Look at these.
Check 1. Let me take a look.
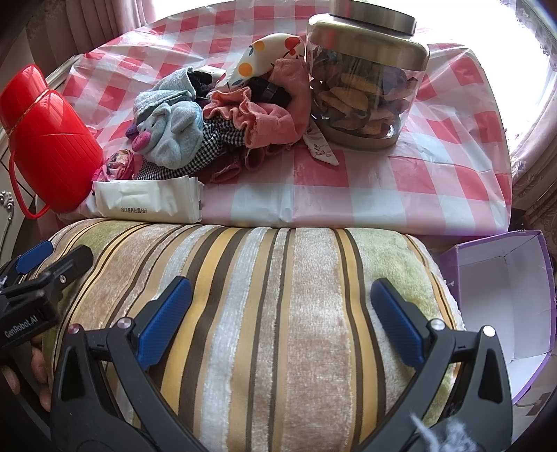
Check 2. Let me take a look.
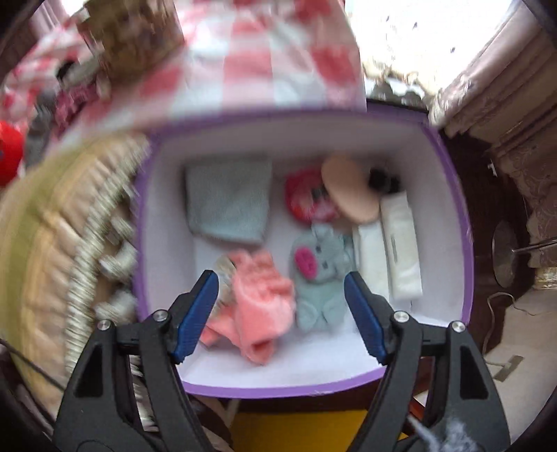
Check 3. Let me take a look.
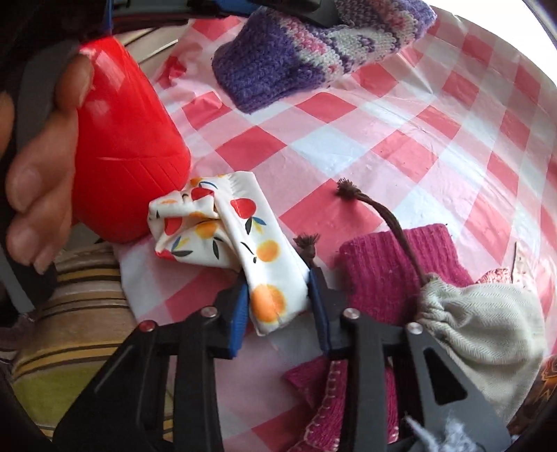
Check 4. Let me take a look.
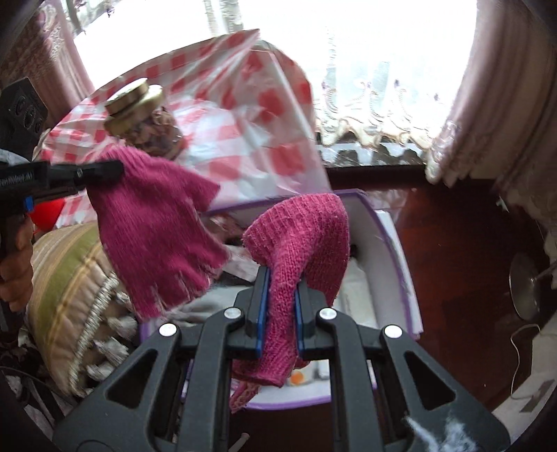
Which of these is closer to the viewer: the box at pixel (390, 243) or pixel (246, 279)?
The box at pixel (390, 243), it seems.
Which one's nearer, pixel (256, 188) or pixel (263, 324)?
Going with pixel (263, 324).
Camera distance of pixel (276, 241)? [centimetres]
That's 11.4cm.
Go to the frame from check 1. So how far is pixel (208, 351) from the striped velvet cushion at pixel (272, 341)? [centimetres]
It comes to 3.1cm.
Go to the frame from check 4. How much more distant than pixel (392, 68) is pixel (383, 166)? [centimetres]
It's 37.8cm farther away.
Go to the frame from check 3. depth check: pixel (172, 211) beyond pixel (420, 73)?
no
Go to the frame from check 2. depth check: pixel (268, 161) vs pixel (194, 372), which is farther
Probably pixel (268, 161).
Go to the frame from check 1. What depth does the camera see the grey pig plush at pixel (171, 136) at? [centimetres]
Around 17.5cm.
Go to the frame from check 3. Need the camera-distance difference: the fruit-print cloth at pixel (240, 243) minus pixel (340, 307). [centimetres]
Roughly 2.7cm.
